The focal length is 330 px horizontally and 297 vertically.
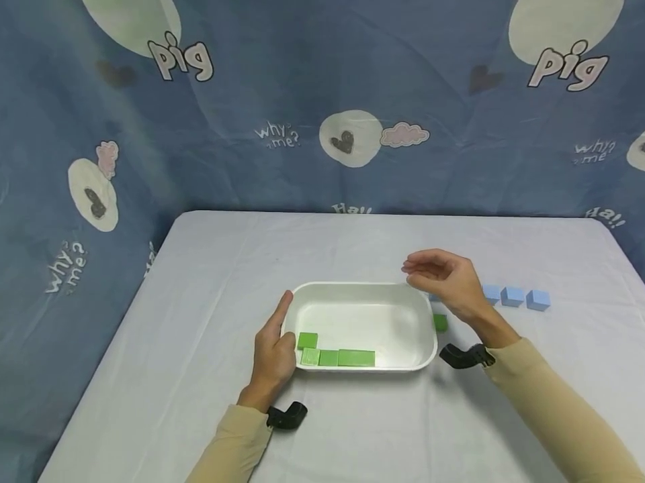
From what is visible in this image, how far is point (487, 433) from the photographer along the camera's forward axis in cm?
45.8

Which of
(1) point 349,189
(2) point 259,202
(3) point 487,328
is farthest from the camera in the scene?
(2) point 259,202

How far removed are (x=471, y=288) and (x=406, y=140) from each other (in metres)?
0.349

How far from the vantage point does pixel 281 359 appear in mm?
463

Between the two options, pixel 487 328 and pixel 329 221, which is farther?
pixel 329 221

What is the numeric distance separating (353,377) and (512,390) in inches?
9.24

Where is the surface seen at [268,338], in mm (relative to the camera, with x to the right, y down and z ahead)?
(-78, 157, 482)

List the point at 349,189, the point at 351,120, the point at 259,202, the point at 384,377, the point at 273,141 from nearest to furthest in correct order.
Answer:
1. the point at 384,377
2. the point at 351,120
3. the point at 273,141
4. the point at 349,189
5. the point at 259,202

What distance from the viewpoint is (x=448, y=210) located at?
76.5 cm

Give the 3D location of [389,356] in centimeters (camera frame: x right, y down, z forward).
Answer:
(11.2, 21.3, 53.5)

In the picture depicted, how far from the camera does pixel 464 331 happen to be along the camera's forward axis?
1.808ft

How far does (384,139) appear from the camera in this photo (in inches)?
24.46

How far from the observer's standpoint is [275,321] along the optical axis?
20.17 inches

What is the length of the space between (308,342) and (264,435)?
158mm

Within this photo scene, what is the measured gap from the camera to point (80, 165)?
513 mm

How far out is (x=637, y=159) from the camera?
58.9 centimetres

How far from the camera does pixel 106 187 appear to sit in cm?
58.5

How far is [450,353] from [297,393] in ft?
0.810

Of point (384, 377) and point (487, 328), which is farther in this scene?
point (384, 377)

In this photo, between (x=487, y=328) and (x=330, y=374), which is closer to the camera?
(x=487, y=328)

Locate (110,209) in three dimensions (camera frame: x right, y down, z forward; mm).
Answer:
(-359, -61, 584)

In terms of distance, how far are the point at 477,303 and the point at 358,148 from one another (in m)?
0.387

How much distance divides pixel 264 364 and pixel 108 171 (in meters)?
0.464
